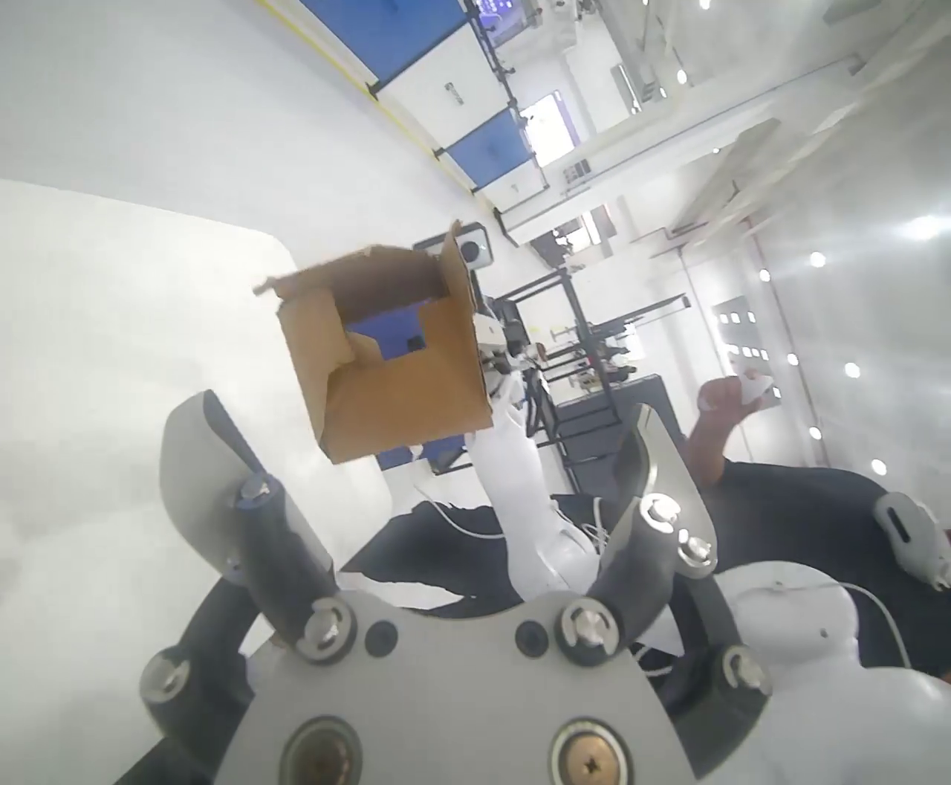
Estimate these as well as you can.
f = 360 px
From the viewpoint of this photo, the desk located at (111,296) is 39.6 cm away.
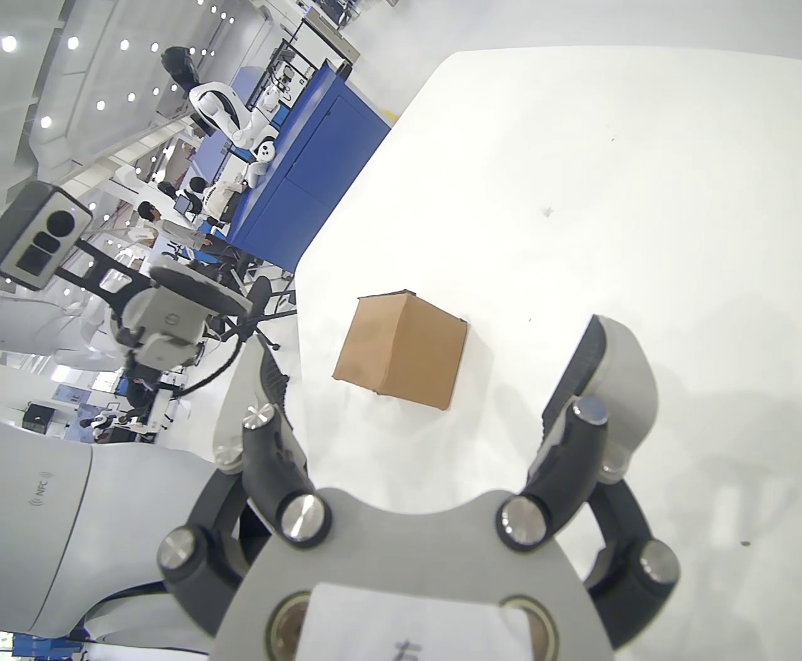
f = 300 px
From the viewpoint of this photo, the small brown carton is 23.7 cm away.
